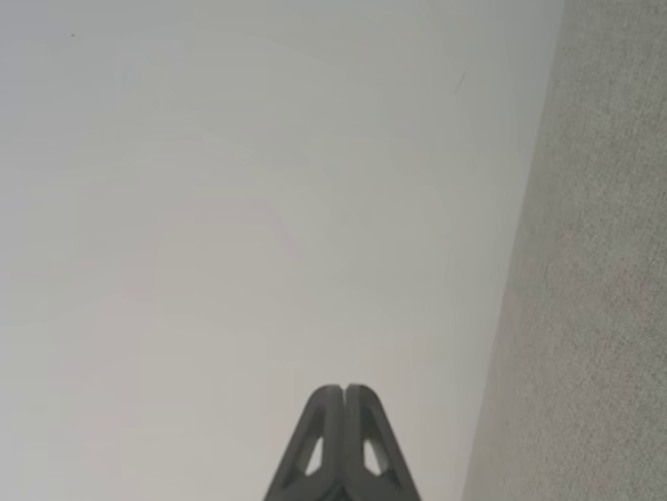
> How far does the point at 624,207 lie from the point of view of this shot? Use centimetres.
24 centimetres
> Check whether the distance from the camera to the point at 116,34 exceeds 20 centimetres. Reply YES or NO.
YES
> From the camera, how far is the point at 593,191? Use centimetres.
27 centimetres
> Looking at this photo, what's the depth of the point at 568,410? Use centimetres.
28 centimetres
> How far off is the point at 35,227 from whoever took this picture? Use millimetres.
518 millimetres
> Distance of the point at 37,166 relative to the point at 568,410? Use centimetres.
47 centimetres
